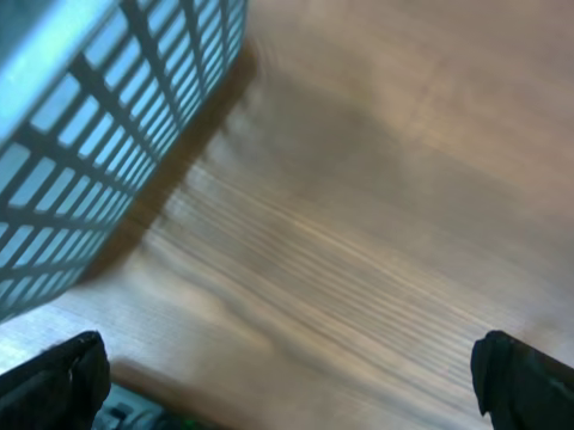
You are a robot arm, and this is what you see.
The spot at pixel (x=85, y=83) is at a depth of 6.9 in.
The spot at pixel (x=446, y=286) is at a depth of 15.9 in.
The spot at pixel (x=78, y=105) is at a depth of 7.1 in.
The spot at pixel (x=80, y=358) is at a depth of 3.4 in.
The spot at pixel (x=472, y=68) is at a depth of 17.3 in.
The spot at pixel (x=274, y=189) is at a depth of 15.9 in.
